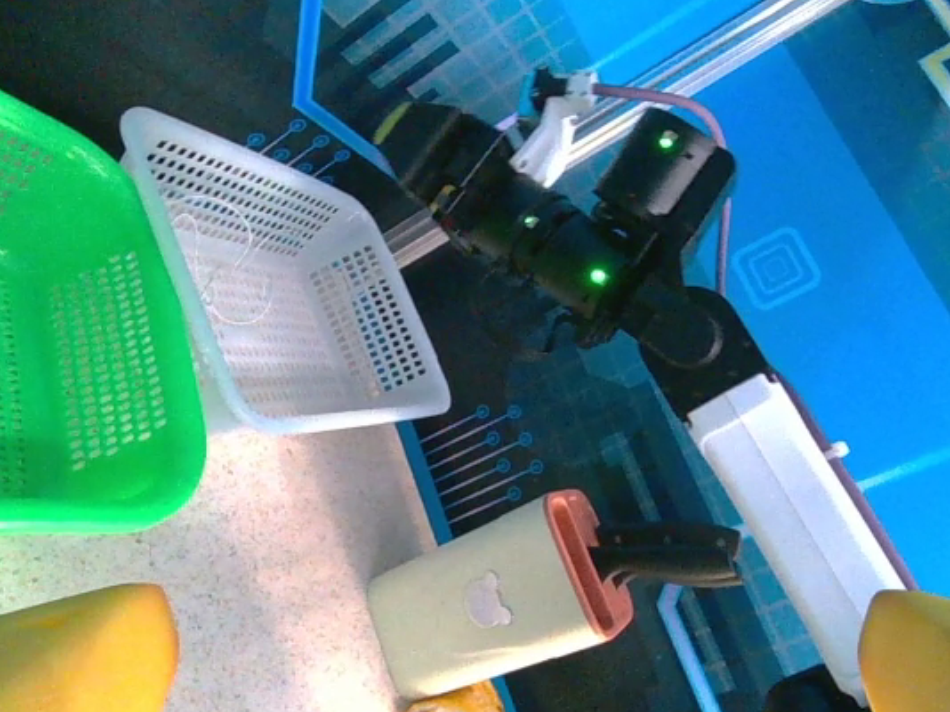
How far do I need to slide sideways to line up with the green basket located at column 68, row 403? A rough figure will do. Tell me briefly. -> It's 11 inches to the left.
How far does the hand have to reach forward to get level with the green basket located at column 68, row 403? A rough figure will do. Tell me briefly. -> The green basket located at column 68, row 403 is 12 inches ahead.
